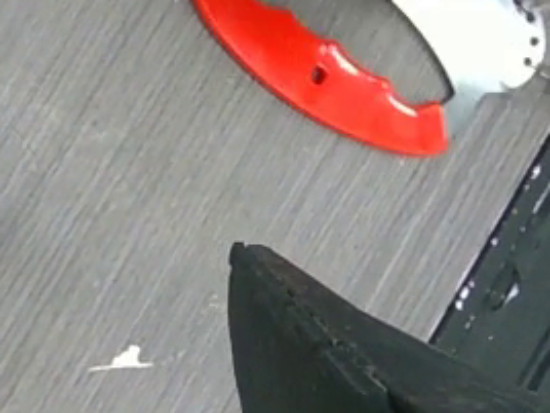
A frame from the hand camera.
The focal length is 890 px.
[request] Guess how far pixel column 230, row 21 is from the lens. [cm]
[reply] 33.1 centimetres
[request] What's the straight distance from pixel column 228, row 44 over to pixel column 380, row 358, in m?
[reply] 0.247 metres
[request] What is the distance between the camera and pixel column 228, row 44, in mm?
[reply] 331 millimetres
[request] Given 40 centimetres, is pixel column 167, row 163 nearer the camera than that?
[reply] yes
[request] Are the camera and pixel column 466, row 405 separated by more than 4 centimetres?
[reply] yes
